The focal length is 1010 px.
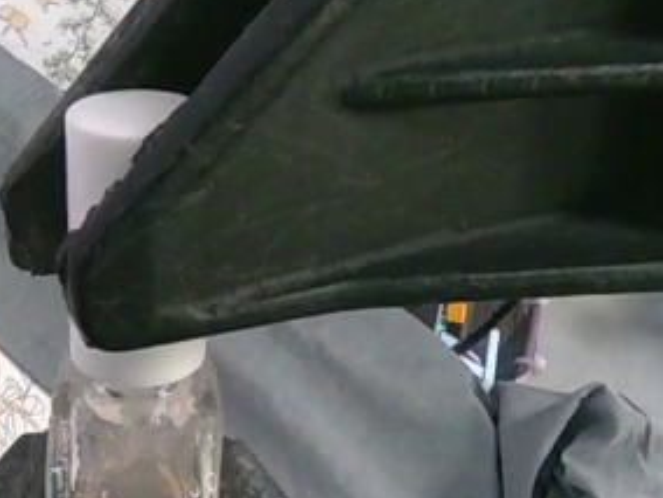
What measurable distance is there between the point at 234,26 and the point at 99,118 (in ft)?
0.075

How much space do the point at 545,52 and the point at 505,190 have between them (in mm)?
16

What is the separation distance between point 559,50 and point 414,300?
0.029 metres

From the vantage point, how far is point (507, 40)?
0.107 metres

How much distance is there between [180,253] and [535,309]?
0.521 metres

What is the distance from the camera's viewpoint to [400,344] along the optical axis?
0.450 metres

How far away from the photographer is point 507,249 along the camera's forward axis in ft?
0.386

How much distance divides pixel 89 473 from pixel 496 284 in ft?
0.165

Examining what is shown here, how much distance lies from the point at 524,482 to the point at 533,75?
1.095ft

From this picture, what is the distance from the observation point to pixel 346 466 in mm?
404

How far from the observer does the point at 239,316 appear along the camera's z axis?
0.346ft

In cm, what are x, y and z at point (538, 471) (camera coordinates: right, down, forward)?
(8.0, 8.9, 41.5)

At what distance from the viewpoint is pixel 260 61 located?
0.096 metres

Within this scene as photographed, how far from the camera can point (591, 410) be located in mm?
418

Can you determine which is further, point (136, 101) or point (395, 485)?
point (395, 485)

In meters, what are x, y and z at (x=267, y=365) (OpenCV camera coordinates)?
(-0.028, 0.048, 0.414)

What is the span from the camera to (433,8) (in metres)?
0.101

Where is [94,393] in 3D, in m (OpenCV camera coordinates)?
(-0.027, 0.017, 0.112)

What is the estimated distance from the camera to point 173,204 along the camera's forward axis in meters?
0.096
